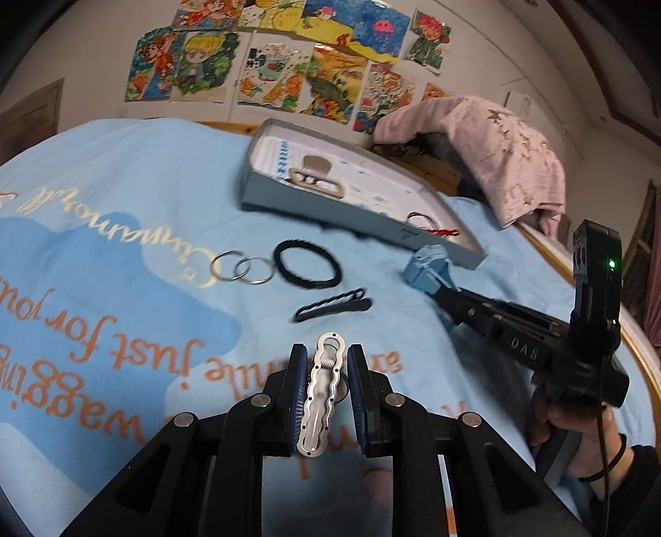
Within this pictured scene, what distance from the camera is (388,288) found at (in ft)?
0.705

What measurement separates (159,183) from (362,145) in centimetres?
113.9

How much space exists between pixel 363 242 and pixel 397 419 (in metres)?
0.222

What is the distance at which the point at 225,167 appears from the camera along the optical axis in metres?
0.256

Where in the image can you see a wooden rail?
[552, 259]

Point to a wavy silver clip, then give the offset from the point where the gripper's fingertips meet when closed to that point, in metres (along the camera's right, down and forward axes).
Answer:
[320,397], offset (-0.002, 0.009, -0.034)

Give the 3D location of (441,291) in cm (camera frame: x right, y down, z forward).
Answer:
(9.9, 0.3, 20.6)

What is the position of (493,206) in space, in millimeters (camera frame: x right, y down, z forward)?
(386, -191, 479)

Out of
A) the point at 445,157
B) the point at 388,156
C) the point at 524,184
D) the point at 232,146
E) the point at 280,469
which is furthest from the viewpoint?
the point at 388,156

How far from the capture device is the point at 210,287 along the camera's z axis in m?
0.156

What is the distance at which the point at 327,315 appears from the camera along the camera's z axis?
0.545ft

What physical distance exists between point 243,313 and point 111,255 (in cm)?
10.1

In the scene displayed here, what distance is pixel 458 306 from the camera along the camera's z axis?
187 millimetres

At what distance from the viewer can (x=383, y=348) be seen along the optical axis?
0.152m

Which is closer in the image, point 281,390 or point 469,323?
point 281,390

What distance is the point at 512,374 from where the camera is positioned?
0.547 ft

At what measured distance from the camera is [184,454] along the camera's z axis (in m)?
0.049

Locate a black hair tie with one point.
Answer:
(308,264)

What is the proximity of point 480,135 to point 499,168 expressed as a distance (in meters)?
0.128

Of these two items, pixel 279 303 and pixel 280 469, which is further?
pixel 279 303

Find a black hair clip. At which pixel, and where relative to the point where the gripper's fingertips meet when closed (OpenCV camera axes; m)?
[333, 308], offset (0.004, -0.022, 0.037)
